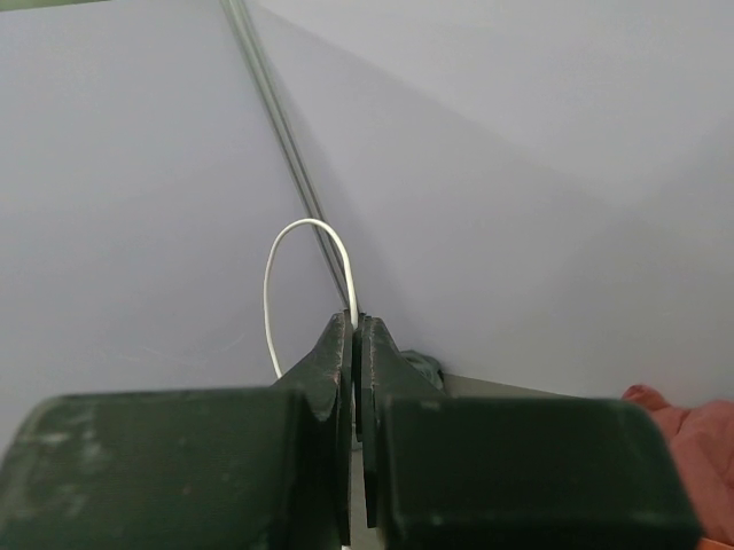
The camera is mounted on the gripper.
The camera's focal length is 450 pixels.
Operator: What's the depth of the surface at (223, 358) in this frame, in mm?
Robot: 889 millimeters
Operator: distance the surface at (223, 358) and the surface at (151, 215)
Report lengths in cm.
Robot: 30.3 centimeters
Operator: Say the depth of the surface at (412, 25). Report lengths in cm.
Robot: 69.2 centimeters
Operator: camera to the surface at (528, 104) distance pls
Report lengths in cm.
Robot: 65.2 centimeters
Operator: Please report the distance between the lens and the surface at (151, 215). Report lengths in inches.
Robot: 30.9 inches
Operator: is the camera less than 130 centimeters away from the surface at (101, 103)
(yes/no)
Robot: Yes
